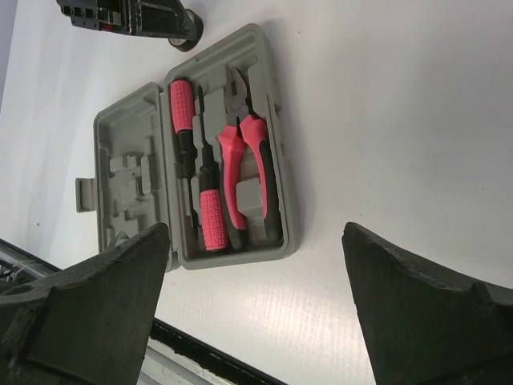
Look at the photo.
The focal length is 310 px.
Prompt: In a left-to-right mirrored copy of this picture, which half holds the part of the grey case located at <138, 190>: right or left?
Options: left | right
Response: right

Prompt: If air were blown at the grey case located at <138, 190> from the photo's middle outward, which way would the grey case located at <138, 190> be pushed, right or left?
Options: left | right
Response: left

